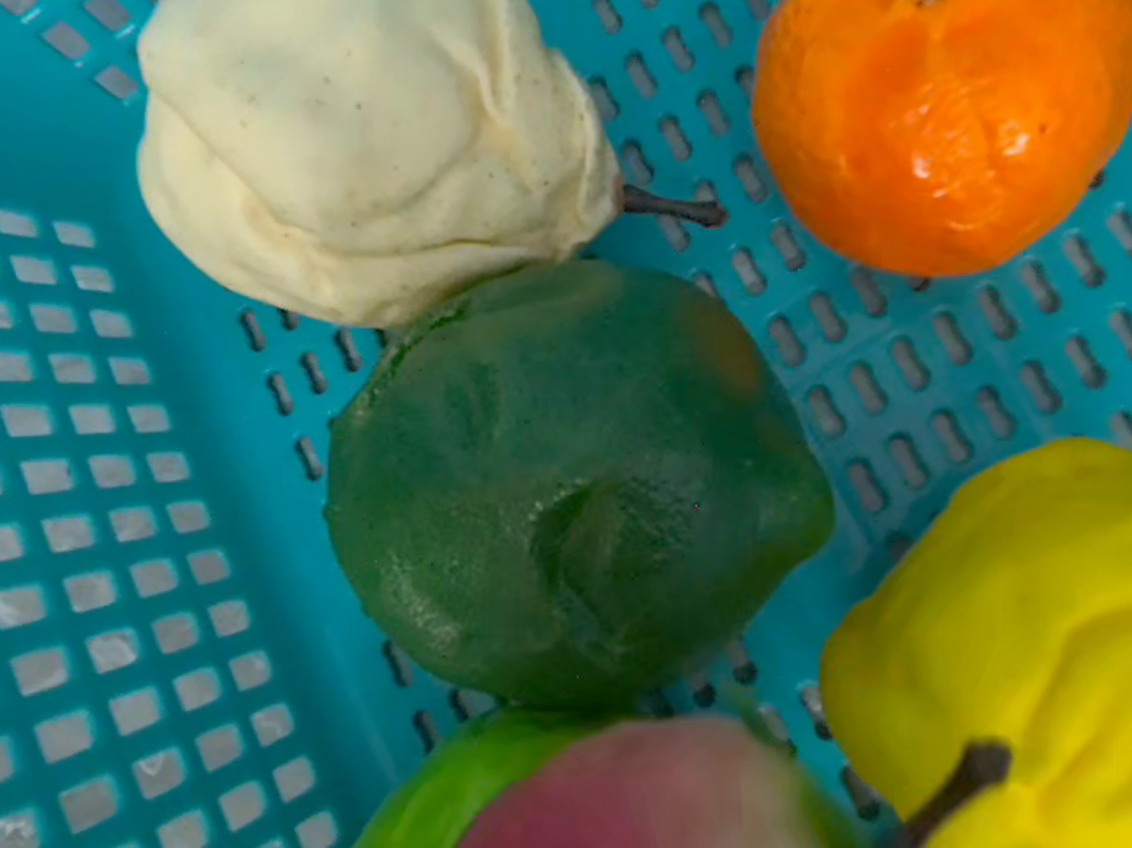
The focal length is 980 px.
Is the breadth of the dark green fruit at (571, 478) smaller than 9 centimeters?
yes
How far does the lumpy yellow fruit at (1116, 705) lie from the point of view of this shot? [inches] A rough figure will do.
5 inches
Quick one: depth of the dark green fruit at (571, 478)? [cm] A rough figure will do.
13 centimeters
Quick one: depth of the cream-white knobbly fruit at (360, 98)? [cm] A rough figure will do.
15 centimeters
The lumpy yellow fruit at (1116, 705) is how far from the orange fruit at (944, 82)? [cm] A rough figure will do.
9 centimeters
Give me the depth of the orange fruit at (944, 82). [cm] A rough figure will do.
15 centimeters
